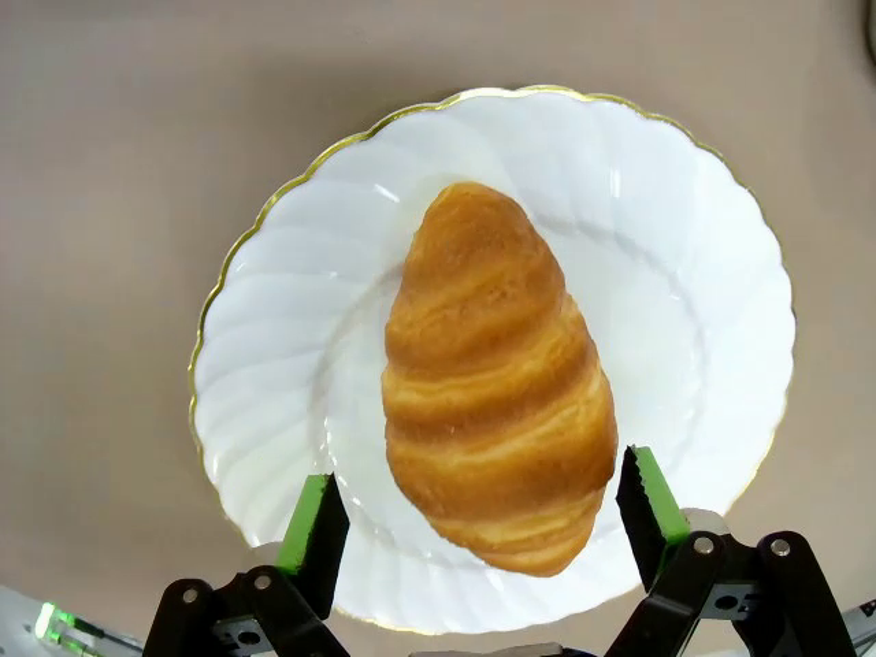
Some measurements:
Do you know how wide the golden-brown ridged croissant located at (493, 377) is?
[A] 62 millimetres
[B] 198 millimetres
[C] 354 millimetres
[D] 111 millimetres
A

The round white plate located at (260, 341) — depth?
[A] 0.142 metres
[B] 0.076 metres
A

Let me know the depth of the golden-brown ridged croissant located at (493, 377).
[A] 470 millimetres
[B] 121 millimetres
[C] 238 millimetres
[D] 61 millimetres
B

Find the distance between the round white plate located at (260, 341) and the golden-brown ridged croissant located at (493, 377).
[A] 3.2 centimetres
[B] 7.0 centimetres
B

